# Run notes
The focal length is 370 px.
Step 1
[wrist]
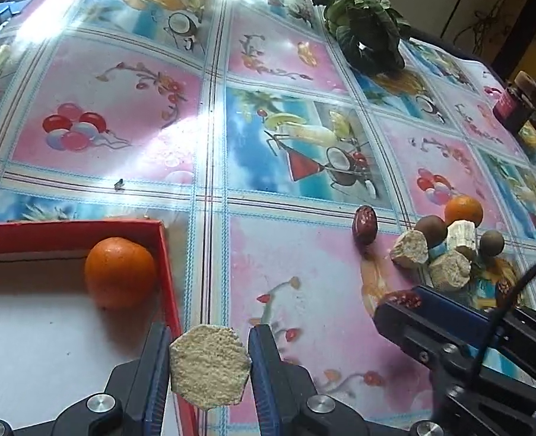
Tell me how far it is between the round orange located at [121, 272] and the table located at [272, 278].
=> 8.9 centimetres
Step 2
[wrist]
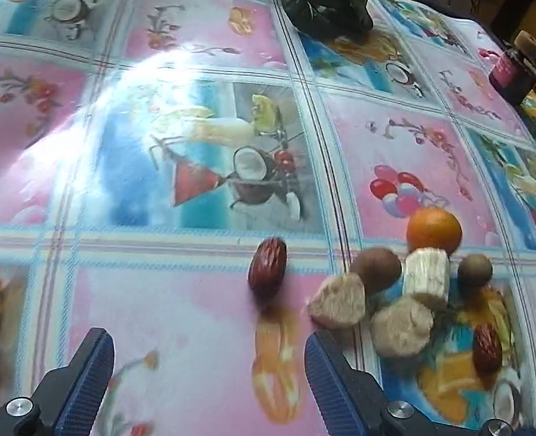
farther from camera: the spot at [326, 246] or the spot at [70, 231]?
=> the spot at [326, 246]
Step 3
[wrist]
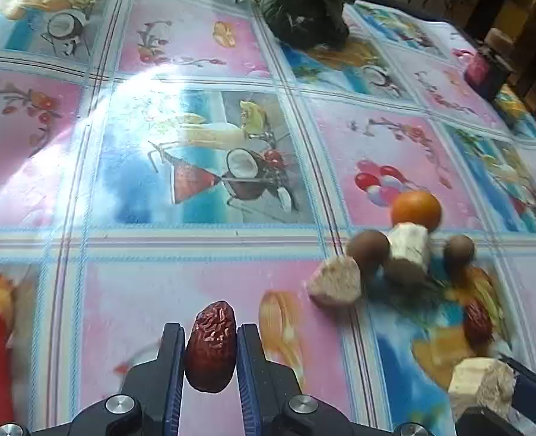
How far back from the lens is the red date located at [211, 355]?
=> 10.6 centimetres
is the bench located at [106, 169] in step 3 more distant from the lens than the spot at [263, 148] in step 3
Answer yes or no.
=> no
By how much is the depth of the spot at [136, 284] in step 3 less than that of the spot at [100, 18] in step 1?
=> 9.7 centimetres
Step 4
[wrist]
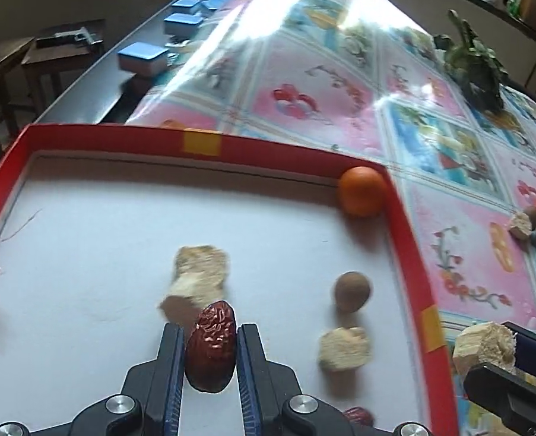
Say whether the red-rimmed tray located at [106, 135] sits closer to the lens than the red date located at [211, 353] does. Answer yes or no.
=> no
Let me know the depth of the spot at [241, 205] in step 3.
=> 20.9 centimetres
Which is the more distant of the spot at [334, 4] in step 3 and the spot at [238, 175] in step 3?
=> the spot at [334, 4] in step 3
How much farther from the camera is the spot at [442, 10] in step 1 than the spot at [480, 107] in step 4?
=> 72.6 centimetres
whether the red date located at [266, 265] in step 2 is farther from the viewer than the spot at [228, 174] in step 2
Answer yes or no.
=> no
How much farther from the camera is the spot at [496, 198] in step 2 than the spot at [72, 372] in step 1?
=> 12.3 centimetres
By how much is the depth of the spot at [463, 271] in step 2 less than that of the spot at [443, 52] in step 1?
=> 39.1 centimetres
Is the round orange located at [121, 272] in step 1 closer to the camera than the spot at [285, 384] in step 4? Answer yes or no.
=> no
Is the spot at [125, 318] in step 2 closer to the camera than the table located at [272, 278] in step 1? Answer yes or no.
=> yes
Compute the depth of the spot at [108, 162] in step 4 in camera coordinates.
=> 23.6 centimetres
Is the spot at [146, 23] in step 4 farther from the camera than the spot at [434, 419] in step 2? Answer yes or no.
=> yes
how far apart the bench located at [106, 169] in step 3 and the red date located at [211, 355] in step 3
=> 14.3 centimetres
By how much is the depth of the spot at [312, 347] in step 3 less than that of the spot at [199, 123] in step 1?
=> 10.2 centimetres
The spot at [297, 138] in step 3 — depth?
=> 25.4 centimetres
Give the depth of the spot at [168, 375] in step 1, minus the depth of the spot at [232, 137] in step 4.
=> -14.5 centimetres
